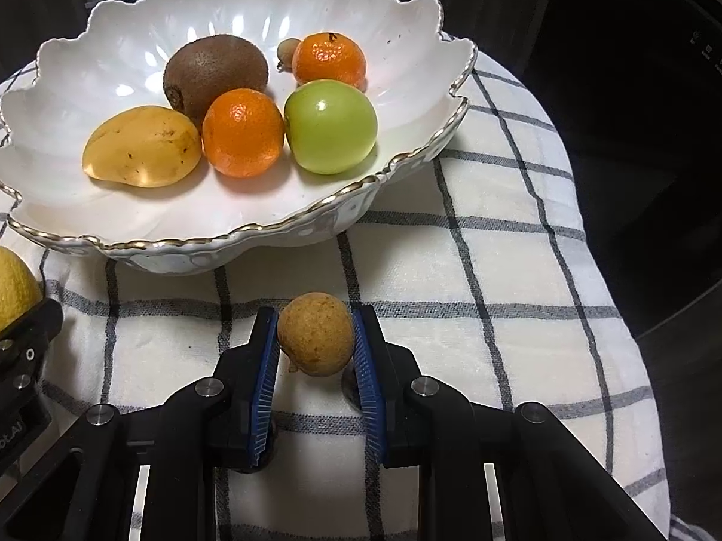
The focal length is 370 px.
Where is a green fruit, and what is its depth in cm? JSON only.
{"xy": [330, 126], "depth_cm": 16.8}
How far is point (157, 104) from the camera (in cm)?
24.5
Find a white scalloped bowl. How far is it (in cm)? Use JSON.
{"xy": [190, 243], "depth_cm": 10.6}
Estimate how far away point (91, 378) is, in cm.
13.9
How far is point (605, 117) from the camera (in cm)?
43.2
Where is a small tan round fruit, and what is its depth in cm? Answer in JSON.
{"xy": [317, 332], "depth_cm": 10.2}
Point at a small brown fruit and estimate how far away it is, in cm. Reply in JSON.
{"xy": [288, 52], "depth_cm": 24.4}
